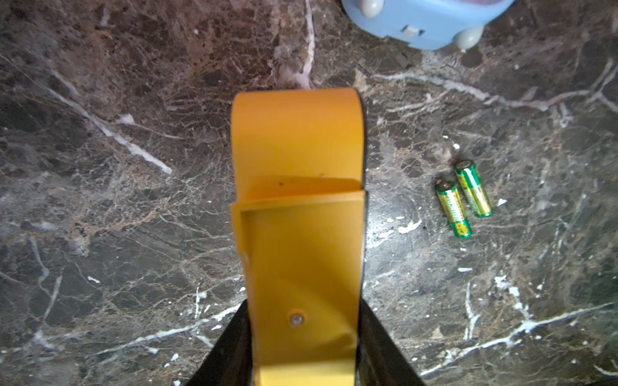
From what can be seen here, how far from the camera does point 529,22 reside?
0.512 ft

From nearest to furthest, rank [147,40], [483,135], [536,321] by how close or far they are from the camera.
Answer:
[147,40] < [483,135] < [536,321]

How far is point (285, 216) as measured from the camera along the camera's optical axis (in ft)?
0.218

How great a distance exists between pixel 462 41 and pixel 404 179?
0.298ft

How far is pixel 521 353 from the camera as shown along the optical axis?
246mm

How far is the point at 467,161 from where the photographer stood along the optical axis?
17.1 cm

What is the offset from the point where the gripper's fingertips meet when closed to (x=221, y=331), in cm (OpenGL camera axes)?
(-7.5, -7.4, -10.4)

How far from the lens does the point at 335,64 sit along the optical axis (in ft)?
0.494

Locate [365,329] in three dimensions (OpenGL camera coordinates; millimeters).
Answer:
(22, -47, -77)

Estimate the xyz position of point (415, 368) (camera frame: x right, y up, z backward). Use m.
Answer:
(0.122, -0.185, -0.236)

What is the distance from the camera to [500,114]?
17.2 centimetres

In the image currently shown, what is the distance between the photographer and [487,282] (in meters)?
0.214

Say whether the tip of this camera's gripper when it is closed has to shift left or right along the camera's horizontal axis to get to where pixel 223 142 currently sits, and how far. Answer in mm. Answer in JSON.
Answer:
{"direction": "left", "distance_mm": 58}

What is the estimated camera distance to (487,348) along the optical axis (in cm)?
23.9

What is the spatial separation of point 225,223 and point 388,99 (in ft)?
0.502

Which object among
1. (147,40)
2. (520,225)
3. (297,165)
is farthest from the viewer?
(520,225)

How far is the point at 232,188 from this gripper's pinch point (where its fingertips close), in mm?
102

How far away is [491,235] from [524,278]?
6.7 cm

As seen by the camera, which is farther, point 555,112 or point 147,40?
point 555,112

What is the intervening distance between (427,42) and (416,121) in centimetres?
5.1

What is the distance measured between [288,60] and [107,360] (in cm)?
28.6

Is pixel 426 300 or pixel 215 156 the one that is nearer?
pixel 215 156

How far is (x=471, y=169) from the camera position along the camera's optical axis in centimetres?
16.8

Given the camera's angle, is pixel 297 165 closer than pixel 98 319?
Yes

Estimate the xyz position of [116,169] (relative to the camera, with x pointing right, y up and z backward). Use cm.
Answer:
(-13.3, 1.2, -15.5)

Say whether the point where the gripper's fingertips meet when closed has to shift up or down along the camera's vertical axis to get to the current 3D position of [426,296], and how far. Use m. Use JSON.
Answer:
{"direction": "down", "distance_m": 0.049}

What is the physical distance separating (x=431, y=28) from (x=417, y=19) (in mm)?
11
